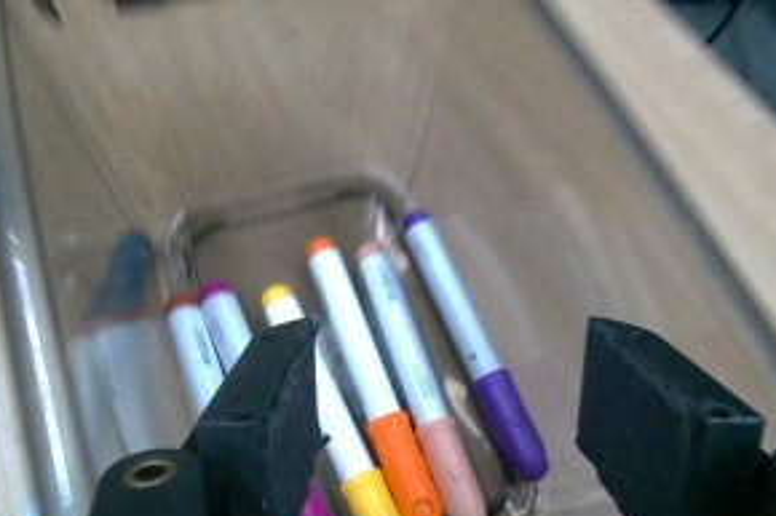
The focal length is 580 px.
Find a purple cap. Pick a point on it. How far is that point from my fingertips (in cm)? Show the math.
Where the fingertips would meet: at (446, 355), depth: about 11.2 cm
Purple cap: at (499, 394), depth: about 24.2 cm
Forward = object depth - fingertip depth = 24.2 - 11.2 = 13.0 cm
Right of the fingertips: about 3.2 cm
Down from the fingertips: about 2.4 cm
Distance = sqrt(forward^2 + right^2 + down^2) = sqrt(13.0^2 + 3.2^2 + 2.4^2) = 13.6 cm
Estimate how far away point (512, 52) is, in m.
0.359
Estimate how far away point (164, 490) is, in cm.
6.3
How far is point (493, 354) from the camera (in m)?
0.250
